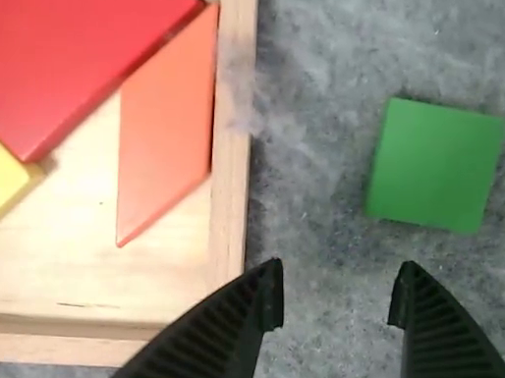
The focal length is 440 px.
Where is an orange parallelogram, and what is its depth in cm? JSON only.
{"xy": [164, 135], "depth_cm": 13.9}
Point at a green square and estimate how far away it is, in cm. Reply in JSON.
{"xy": [436, 163], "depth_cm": 13.9}
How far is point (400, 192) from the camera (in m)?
0.140
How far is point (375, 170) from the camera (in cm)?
14.0
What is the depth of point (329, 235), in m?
0.152
